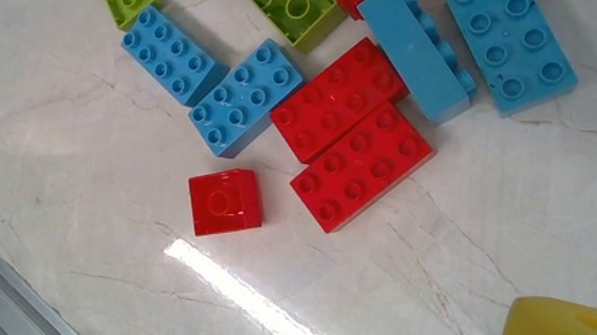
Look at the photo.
If the arm picks up the blue lego seen at (187,71) and sets it down on the blue brick seen at (522,59), is its sideways motion in the image rightward?
(1) no
(2) yes
=> (2)
Asked to hand over the right-hand one of the two as seen in the picture, which would you give, the blue brick seen at (522,59) or the blue lego seen at (187,71)?
(1) the blue lego
(2) the blue brick
=> (2)
